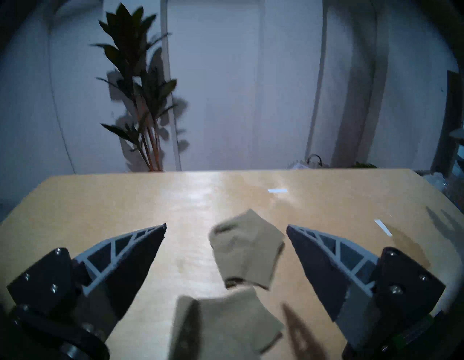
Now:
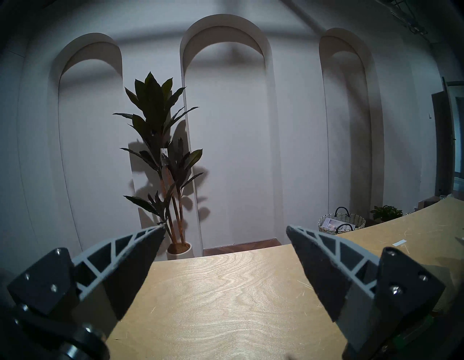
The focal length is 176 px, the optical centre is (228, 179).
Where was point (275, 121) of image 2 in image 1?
[262, 53]
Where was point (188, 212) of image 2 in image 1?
[165, 142]
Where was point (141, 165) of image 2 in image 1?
[118, 94]
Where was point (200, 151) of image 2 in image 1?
[174, 81]
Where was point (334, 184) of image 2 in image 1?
[320, 131]
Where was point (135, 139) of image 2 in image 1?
[113, 69]
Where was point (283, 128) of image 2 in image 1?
[269, 62]
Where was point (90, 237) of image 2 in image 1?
[80, 163]
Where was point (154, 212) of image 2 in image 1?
[129, 140]
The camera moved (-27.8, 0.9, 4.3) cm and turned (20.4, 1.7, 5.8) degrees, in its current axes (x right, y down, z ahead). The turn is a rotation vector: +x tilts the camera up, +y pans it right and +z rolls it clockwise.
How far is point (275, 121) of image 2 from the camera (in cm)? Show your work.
Match in image 1: (262, 53)
Lens distortion: too large to triangulate
Depth ≈ 158.5 cm
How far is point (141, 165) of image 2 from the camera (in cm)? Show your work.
Match in image 1: (118, 94)
Lens distortion: too large to triangulate
Depth ≈ 142.9 cm
